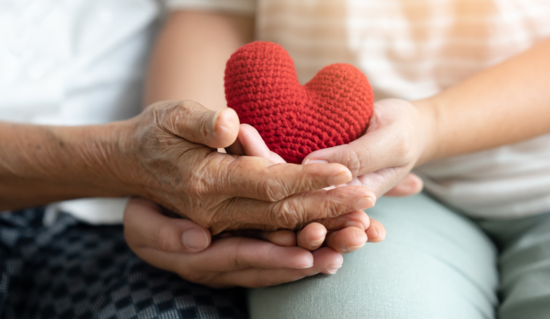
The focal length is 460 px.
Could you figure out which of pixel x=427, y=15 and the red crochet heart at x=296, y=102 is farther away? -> pixel x=427, y=15
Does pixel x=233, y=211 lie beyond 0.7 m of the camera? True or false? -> False.
